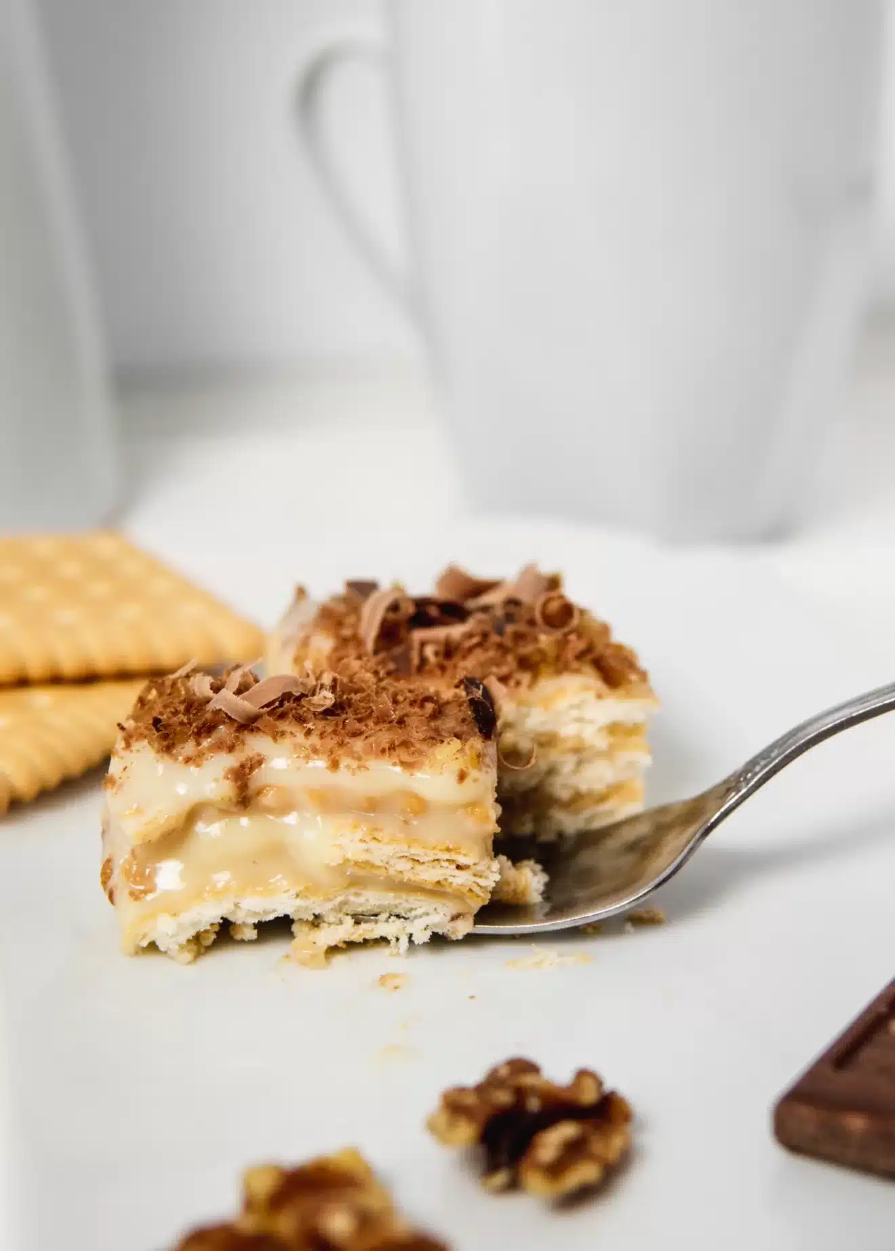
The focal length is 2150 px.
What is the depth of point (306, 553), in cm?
41.7
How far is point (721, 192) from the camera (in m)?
0.398
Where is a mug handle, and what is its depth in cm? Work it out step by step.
Pixel: (323, 158)
Opposite edges: (323, 32), (413, 320)
Size in the image = √((413 - 323)² + (320 - 32)²) = 302 px
Physical size ≈ 6.6 cm
Distance from the camera = focal length × physical size / size in the image = 2150 × 6.6 / 302 = 47.0 cm
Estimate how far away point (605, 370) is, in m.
0.425
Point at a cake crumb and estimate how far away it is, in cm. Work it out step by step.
Pixel: (550, 958)
Opposite edges: (506, 962), (592, 957)
Size in the image = √((592 - 506)² + (962 - 957)²) = 86 px
Physical size ≈ 1.1 cm
Distance from the camera = focal length × physical size / size in the image = 2150 × 1.1 / 86 = 27.5 cm
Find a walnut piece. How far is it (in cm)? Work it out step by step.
Pixel: (538, 1127)
Opposite edges: (432, 1114), (630, 1142)
Size in the image = √((630 - 432)² + (1142 - 1114)²) = 200 px
Physical size ≈ 2.2 cm
Distance from the camera = focal length × physical size / size in the image = 2150 × 2.2 / 200 = 23.6 cm
